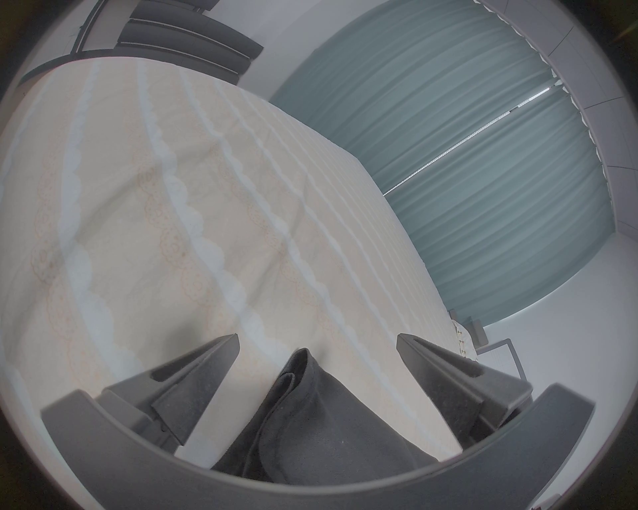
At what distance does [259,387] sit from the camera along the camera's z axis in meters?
0.09

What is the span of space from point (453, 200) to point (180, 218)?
63.56 inches

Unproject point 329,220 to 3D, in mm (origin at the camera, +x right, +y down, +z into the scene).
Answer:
(17, -53, 264)

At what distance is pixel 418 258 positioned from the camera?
0.93 m

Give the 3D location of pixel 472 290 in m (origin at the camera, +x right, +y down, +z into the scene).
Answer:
(1.435, 0.329, 1.258)

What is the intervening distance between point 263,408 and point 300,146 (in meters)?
0.44

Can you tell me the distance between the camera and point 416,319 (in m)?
0.38

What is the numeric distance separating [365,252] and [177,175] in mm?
293

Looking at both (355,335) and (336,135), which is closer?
(355,335)

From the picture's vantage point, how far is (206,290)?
0.09 meters

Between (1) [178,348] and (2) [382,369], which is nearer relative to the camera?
(1) [178,348]

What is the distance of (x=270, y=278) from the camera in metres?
0.14

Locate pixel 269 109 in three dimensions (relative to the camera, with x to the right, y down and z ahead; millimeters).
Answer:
(-123, -371, 350)

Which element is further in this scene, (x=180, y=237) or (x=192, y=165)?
(x=192, y=165)

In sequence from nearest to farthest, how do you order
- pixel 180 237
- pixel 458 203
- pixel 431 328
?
pixel 180 237 → pixel 431 328 → pixel 458 203

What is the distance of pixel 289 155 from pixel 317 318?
275mm

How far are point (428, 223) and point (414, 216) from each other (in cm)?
13.2

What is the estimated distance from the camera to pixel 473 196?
40.52 inches

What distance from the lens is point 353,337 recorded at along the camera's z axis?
0.17 m

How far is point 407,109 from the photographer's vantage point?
1.04 metres

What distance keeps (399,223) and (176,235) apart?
1.10 meters

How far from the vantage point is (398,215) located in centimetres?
138.4

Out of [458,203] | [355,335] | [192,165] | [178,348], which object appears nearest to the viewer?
[178,348]
